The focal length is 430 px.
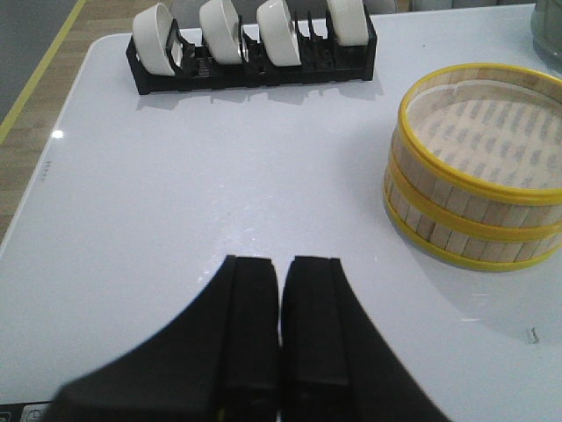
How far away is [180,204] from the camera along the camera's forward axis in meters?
0.569

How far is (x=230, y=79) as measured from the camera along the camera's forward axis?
73.0cm

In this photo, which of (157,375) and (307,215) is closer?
(157,375)

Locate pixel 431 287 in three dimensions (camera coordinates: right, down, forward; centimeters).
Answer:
(16.3, 10.4, 47.1)

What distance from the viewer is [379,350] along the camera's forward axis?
3.21 inches

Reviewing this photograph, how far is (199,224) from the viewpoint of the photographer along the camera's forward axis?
545 mm

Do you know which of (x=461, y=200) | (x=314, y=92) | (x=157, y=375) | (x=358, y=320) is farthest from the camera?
(x=314, y=92)

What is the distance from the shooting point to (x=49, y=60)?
95.14 inches

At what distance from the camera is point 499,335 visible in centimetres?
43.1

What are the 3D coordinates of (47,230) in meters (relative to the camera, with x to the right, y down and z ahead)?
(-0.296, 0.050, 0.548)

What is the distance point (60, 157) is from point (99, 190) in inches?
4.09

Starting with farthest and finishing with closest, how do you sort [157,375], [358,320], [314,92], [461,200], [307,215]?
[314,92], [307,215], [461,200], [358,320], [157,375]

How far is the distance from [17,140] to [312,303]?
2203 mm

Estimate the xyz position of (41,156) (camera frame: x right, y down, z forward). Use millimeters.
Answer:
(-358, -53, 648)

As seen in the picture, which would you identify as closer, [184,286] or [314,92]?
[184,286]

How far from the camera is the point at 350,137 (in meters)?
0.644

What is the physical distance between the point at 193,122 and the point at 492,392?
20.79 inches

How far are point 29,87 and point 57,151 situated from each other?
1.904 m

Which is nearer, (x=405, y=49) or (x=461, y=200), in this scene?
(x=461, y=200)

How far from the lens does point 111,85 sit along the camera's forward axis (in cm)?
76.4

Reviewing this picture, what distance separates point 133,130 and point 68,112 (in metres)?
0.129

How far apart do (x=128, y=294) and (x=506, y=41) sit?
77.2cm

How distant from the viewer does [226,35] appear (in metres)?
0.682
